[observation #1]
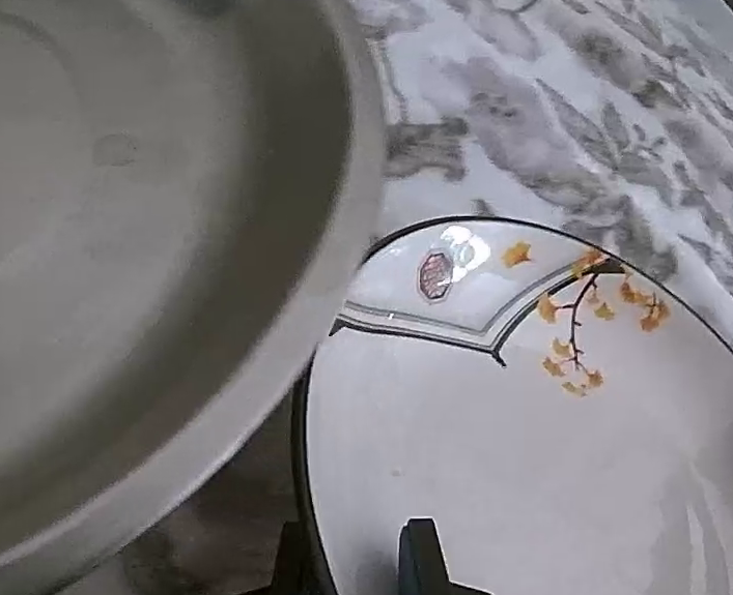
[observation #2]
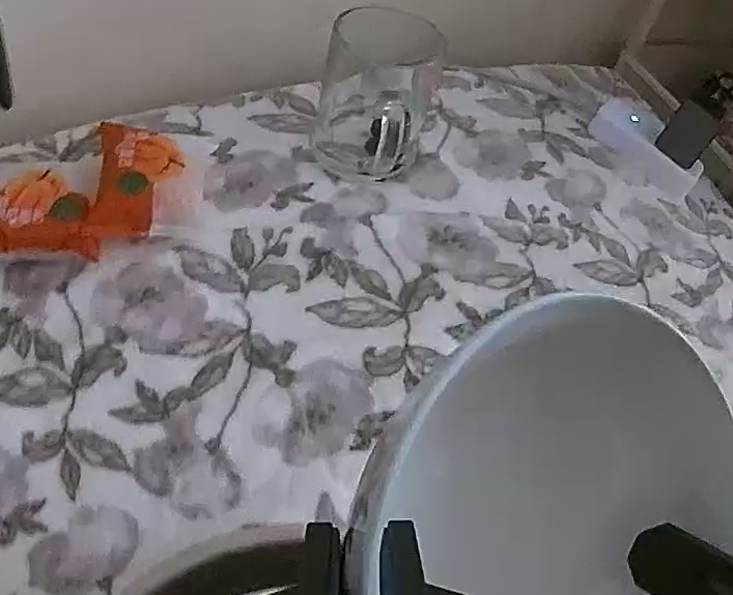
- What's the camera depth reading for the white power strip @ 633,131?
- Around 21.9 inches.
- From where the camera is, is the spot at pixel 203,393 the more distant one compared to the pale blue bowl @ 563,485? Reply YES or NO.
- YES.
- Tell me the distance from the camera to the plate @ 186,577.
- Around 9.8 inches.
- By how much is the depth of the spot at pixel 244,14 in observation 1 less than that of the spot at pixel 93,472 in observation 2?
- 6.4 inches.
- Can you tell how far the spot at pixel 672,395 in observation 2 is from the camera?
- Around 5.7 inches.
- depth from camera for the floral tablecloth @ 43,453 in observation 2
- Around 12.7 inches.
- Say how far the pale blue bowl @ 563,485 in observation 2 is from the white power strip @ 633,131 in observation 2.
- Around 19.8 inches.
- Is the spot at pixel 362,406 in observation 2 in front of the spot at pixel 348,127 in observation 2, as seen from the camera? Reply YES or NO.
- YES.
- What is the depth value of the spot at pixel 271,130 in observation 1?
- Around 5.8 inches.
